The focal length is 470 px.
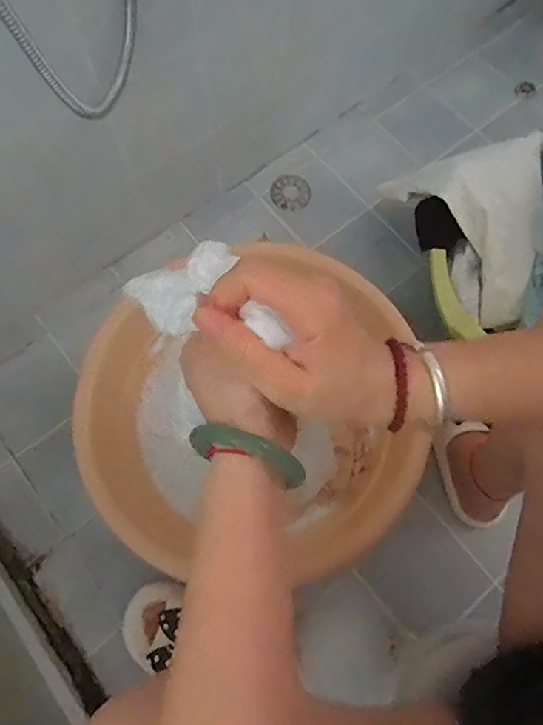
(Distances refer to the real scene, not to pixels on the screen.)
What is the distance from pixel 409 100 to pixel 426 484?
84.7 centimetres

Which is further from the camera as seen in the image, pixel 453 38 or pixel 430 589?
pixel 453 38

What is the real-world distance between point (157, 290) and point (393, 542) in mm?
553

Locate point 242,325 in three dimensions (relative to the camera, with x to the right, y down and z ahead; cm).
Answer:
(-1.4, -1.8, 23.1)

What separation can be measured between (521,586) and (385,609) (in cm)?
25.5

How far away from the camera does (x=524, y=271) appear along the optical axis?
0.662m

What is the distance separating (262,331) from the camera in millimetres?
232

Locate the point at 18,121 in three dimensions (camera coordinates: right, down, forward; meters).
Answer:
(-0.377, -0.358, 0.712)

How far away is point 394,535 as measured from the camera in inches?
27.94

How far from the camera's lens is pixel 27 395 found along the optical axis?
779mm

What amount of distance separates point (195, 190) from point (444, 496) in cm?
69.4

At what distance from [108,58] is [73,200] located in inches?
11.92

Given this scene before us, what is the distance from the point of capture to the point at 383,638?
2.107ft

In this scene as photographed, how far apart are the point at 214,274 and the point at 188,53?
2.438 ft

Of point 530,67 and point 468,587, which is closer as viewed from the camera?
point 468,587

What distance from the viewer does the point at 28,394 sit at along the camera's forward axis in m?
0.780

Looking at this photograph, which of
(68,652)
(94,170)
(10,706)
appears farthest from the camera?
(94,170)

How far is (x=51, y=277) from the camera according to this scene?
812mm

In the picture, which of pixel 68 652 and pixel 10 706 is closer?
pixel 10 706

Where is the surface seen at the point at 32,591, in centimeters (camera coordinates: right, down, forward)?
(-34.6, 33.2, 67.9)

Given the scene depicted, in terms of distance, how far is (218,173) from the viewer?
0.908 meters

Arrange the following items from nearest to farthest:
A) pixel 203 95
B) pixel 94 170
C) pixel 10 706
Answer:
pixel 10 706 → pixel 94 170 → pixel 203 95

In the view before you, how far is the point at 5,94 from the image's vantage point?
2.258 feet
